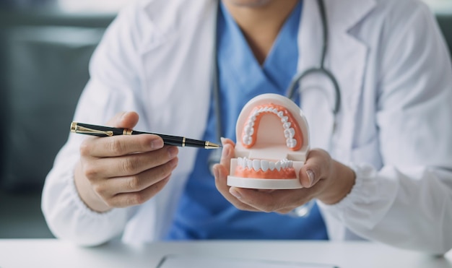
[INFO] greater camera distance (the spot at pixel (287,72), the pen clip): The spot at pixel (287,72)
[INFO] greater camera distance (the dental jaw model at pixel (269,144), the spot at pixel (151,208)): The spot at pixel (151,208)
[INFO] the dental jaw model at pixel (269,144) distance from the pen clip at pixel (88,130): 6.6 inches
[INFO] the black pen at pixel (133,132) camera distance: 30.0 inches
[INFO] Distance (the black pen at pixel (133,132), the spot at pixel (98,180)): 2.3 inches
[INFO] true distance the spot at pixel (287,72) to the spot at pixel (258,126): 9.6 inches
[INFO] the spot at pixel (258,126) depth: 29.3 inches
[INFO] lens-to-spot at pixel (98,180) distance: 30.7 inches
